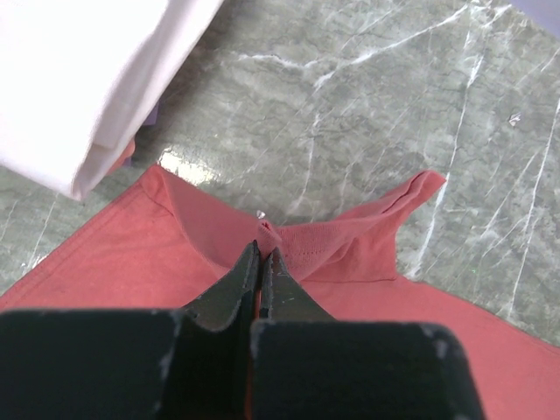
Check whether point (92, 134) lies at a greater depth than point (213, 114).
No.
Which of point (426, 258) and point (281, 281) is at the greater distance from the camera?
Of point (426, 258) and point (281, 281), the more distant from the viewpoint is point (426, 258).
Point (426, 258) to point (304, 154), how far?
In the real scene, point (426, 258) and point (304, 154) are separated by 14.4 centimetres, point to point.
Work out how far point (304, 154) is from the camera's viewpoint.
Seen from the camera, point (304, 154) lies at a depth of 27.6 centimetres.
Can you estimate how far point (92, 134) is from point (281, 281)?
In the real scene, point (281, 281) and point (92, 134) are separated by 11.4 centimetres, point to point.
From the camera's point of view, is point (168, 266) more than 40 centimetres away?
No.
